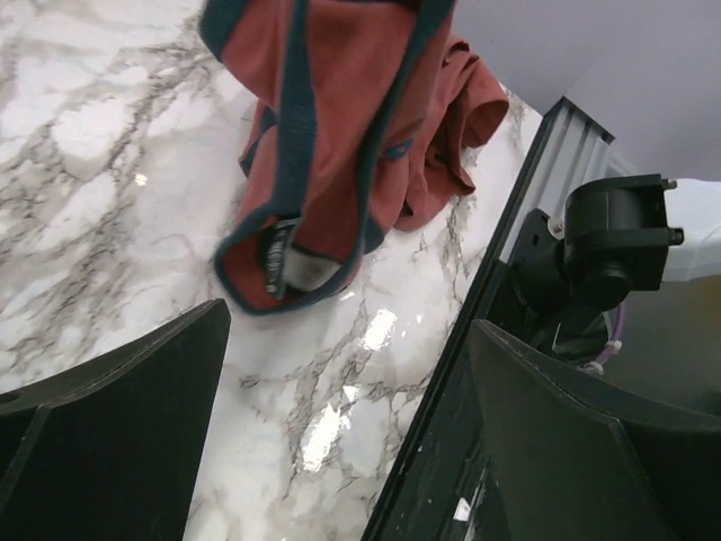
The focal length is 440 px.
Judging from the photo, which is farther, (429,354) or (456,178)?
(456,178)

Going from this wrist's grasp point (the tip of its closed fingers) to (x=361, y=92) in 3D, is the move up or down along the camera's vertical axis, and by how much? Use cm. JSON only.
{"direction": "up", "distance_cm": 9.5}

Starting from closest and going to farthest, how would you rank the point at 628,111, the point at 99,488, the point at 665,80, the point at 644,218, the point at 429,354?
the point at 99,488 < the point at 644,218 < the point at 429,354 < the point at 665,80 < the point at 628,111

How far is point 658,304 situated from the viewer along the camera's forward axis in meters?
0.510

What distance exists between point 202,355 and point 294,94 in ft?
0.336

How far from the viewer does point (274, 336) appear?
33.2cm

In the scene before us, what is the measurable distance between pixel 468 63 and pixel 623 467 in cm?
36.8

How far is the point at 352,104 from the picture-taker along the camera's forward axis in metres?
0.184

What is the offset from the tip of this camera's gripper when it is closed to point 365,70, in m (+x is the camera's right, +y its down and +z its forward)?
(0.007, -0.103, 0.031)

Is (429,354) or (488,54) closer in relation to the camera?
(429,354)

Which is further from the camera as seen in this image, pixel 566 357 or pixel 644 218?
pixel 566 357

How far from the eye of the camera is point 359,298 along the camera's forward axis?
0.371m

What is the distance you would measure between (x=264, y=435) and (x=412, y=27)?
0.260 metres

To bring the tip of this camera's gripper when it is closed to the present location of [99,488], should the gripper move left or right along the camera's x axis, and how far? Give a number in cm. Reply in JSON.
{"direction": "left", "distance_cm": 4.2}

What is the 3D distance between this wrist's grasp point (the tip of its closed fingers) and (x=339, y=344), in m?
0.203

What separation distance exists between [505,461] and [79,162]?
0.352 metres

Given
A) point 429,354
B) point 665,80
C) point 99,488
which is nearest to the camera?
point 99,488

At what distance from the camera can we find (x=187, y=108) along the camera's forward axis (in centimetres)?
37.7

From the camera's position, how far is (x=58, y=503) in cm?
7.0

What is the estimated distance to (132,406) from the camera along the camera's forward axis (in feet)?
0.300

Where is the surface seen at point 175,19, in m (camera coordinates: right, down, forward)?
(-0.176, -0.239, 0.407)

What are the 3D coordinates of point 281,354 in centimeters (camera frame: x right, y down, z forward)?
(-6.1, 5.8, 32.9)

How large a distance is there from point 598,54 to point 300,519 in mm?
598

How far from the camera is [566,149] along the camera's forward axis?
1.842 feet

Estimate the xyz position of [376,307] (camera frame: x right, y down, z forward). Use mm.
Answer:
(11, 26, 374)

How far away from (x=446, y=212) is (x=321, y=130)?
28.3 cm

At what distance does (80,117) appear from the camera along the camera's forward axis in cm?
33.8
